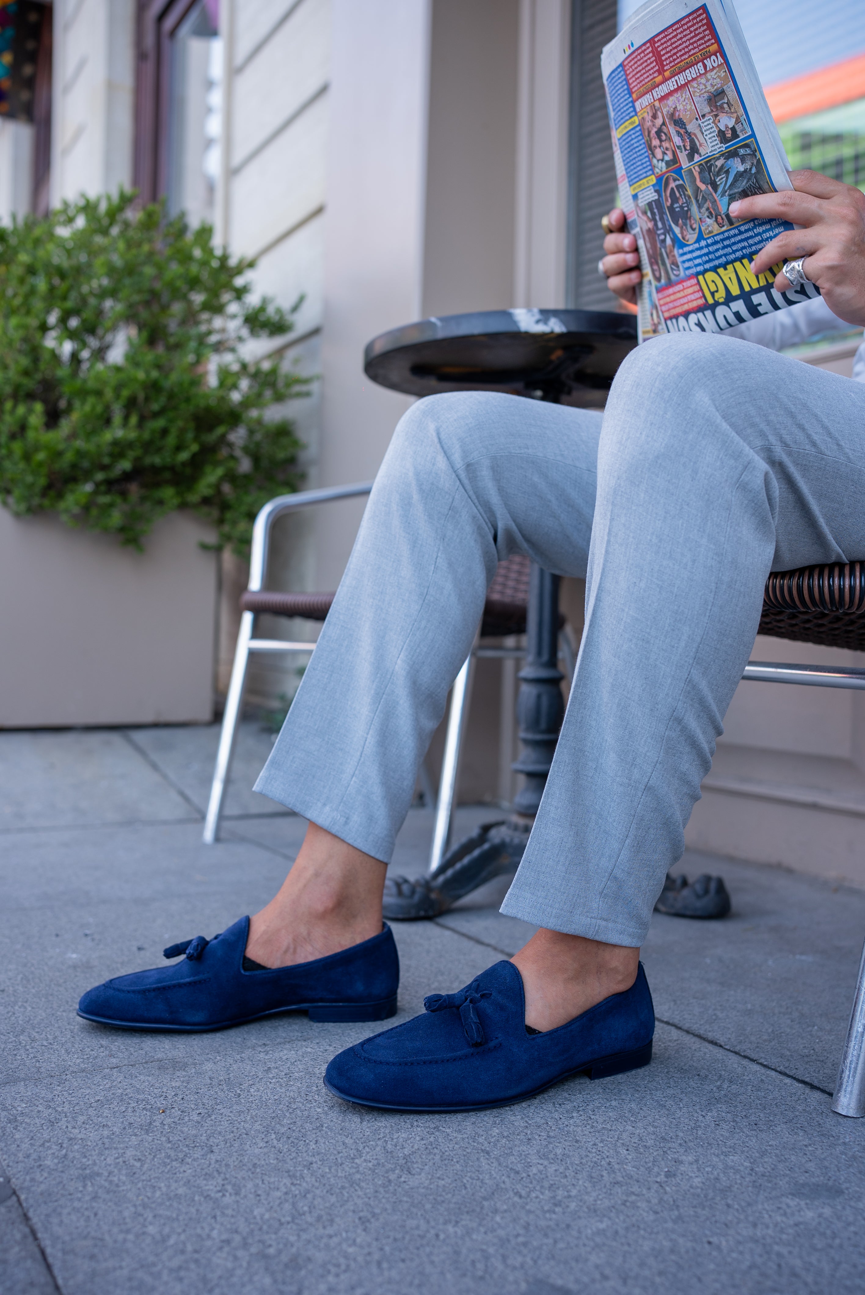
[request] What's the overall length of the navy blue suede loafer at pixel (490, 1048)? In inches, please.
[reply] roughly 12 in
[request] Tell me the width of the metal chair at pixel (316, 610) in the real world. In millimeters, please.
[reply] roughly 524 mm
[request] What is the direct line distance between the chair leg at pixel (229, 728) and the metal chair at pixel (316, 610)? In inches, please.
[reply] roughly 13 in
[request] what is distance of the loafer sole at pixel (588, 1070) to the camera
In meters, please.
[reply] roughly 1.31 m
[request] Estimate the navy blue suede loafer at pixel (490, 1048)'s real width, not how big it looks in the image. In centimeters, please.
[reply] roughly 12 cm
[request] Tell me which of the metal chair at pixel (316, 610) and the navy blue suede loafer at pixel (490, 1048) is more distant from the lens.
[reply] the metal chair
